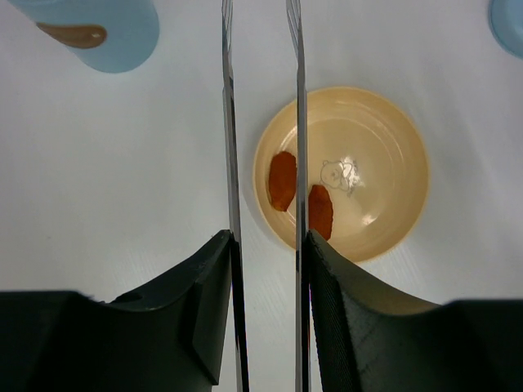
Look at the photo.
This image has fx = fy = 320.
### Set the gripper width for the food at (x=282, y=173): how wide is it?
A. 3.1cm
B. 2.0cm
A.

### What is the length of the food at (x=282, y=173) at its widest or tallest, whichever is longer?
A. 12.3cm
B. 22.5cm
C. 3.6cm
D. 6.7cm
D.

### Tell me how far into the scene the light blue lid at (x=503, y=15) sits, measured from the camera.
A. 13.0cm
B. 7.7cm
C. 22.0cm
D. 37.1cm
D.

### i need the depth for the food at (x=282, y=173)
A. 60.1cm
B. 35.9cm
B.

